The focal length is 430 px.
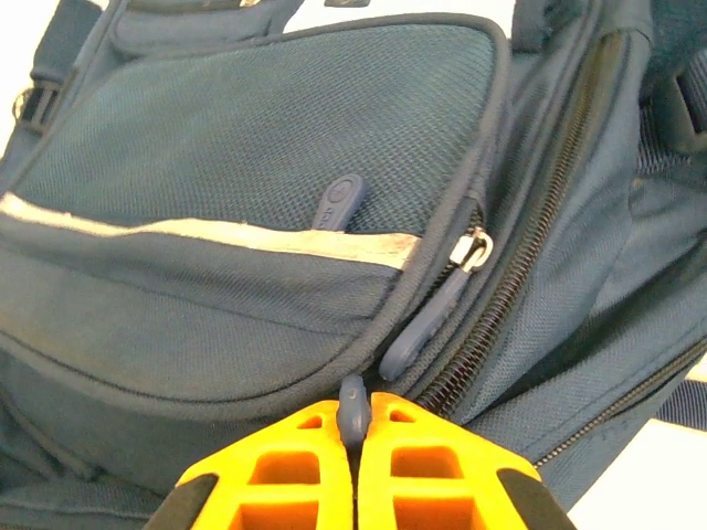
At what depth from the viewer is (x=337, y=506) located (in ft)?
0.181

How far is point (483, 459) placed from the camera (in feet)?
0.212

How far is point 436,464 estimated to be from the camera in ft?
0.234

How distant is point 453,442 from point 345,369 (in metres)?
0.034

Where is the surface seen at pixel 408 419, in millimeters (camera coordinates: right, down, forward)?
(11, 29, 80)

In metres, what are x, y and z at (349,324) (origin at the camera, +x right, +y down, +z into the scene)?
(0.000, 0.015, 0.102)

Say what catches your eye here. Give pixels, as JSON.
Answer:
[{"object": "zip teeth", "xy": [519, 264]}]

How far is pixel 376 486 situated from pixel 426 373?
0.051 metres

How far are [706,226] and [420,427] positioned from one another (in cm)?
14.7

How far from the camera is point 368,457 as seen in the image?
66 millimetres

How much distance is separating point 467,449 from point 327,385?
39 mm

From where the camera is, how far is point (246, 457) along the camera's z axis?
0.222 feet

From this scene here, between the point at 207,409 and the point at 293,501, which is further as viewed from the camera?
the point at 207,409

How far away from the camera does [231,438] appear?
0.369 ft

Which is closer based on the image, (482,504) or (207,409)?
(482,504)

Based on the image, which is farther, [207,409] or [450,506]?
[207,409]

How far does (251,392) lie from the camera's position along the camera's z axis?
105mm

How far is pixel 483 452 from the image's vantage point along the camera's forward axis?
6.7 cm
